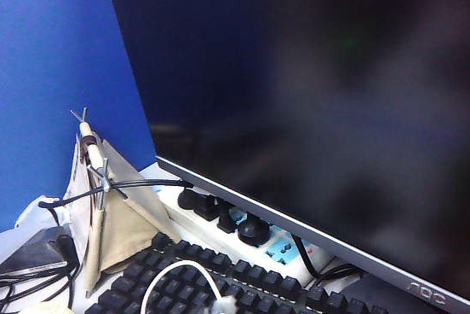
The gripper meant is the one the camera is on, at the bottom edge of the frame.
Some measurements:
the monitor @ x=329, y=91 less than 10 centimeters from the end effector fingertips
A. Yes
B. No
B
